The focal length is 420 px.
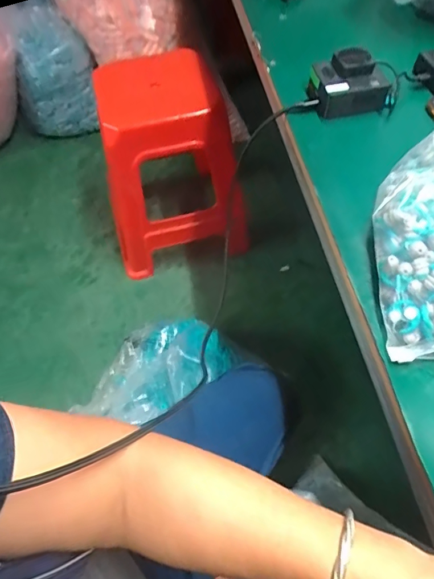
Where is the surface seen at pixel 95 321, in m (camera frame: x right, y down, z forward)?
(-0.353, 0.092, 1.222)

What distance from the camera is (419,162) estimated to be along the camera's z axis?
1.353 ft

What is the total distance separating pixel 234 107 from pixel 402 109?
0.872 m

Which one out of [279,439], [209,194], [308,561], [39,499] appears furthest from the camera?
[209,194]

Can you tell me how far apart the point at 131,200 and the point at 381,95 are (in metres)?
0.639

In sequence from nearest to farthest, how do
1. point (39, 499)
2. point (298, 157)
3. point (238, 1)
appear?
1. point (39, 499)
2. point (298, 157)
3. point (238, 1)

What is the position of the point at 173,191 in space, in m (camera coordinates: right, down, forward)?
(-0.142, -0.322, 1.391)

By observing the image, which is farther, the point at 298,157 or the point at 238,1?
the point at 238,1

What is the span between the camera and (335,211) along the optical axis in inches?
16.66

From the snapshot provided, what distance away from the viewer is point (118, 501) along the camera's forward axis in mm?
264

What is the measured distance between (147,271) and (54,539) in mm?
1007

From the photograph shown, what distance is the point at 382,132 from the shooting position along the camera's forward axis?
49.3 centimetres

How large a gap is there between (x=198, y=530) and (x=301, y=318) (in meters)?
0.916

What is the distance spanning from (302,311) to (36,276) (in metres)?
0.804

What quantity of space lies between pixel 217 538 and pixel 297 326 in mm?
916

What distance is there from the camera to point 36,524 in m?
0.226

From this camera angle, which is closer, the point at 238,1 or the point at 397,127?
the point at 397,127

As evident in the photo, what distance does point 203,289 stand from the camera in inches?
52.06

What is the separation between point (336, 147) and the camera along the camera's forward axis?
46.7 centimetres

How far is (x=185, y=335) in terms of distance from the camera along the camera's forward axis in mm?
981

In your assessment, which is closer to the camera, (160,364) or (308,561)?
(308,561)

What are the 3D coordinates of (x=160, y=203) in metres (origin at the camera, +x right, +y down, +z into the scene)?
(-0.189, -0.289, 1.421)

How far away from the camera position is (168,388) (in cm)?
88.4
